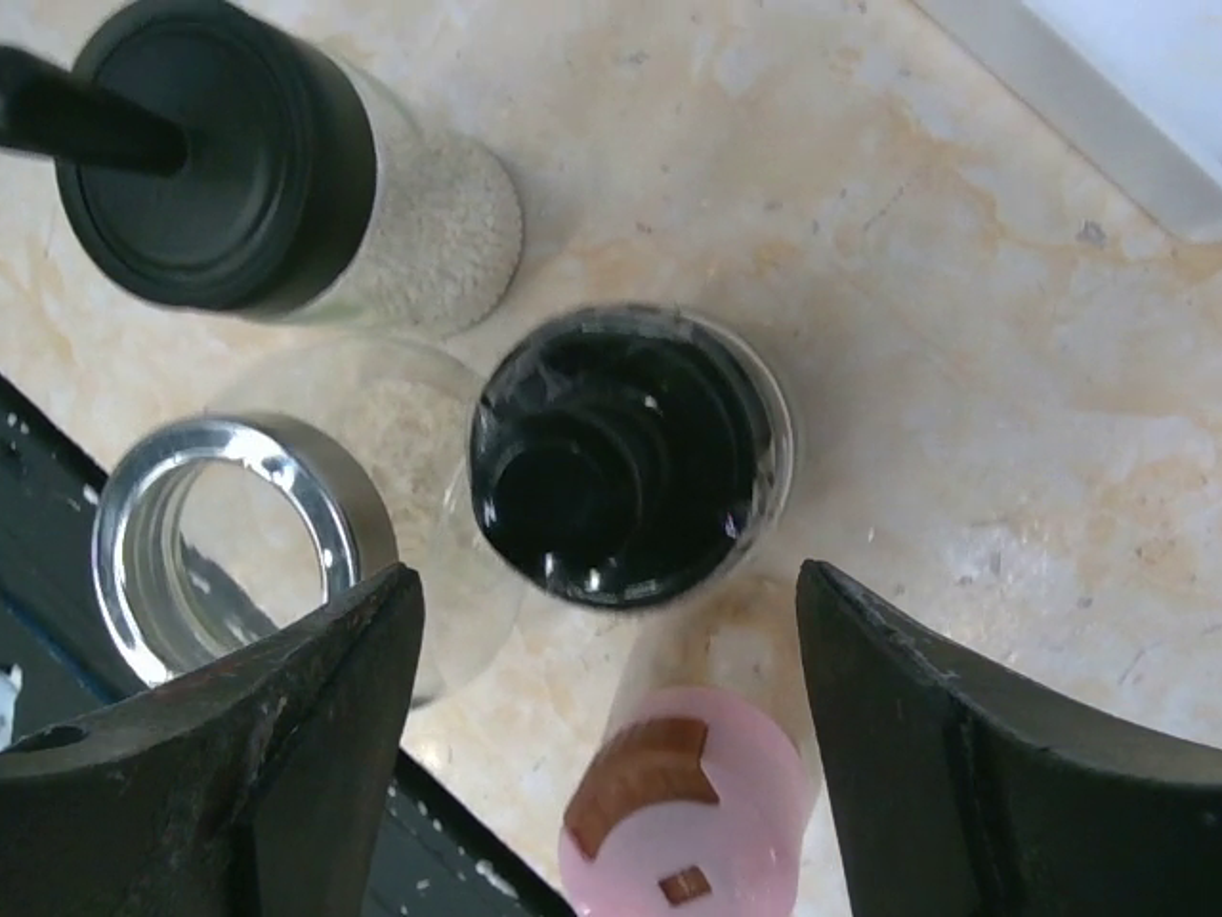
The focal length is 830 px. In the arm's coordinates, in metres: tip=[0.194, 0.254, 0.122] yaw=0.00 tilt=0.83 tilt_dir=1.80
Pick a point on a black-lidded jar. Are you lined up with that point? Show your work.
Black-lidded jar: at (587, 447)
Spot straight below the gripper: (608, 578)
Offset right in the picture ≈ 0.005 m (measured in the arm's xy plane; from this camera angle, the point appears left of the landing spot)
Offset up in the picture ≈ 0.025 m
Picture right, in the arm's axes = (cos(yaw), sin(yaw)) = (cos(0.00), sin(0.00)) = (1.000, 0.000)
Picture up, in the arm's axes = (-sin(yaw), cos(yaw)) = (0.000, 1.000)
Move = offset right × picture right + offset up × picture up = 0.005 × (1.000, 0.000) + 0.025 × (0.000, 1.000) = (0.005, 0.025) m
Goal = tip + move = (0.194, 0.254) + (0.005, 0.025) = (0.199, 0.279) m
Length of the move = √(0.005² + 0.025²) = 0.025 m
Lined up (within 0.02 m)? 0.025 ≥ 0.02, so no
